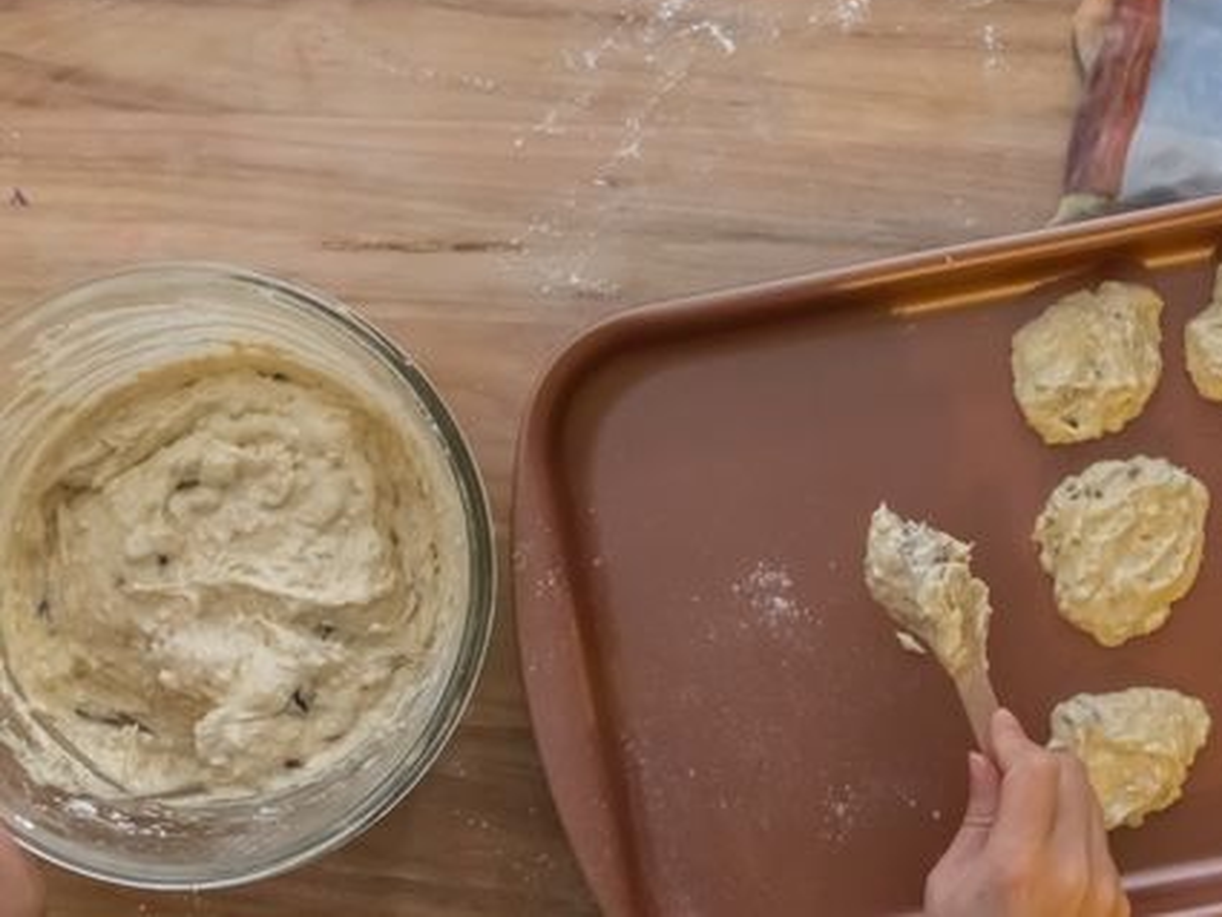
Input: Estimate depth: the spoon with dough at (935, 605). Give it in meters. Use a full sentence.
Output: The range from the camera to the spoon with dough at (935, 605) is 1.28 meters.
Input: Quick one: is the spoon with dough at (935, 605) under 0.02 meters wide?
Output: Nope.
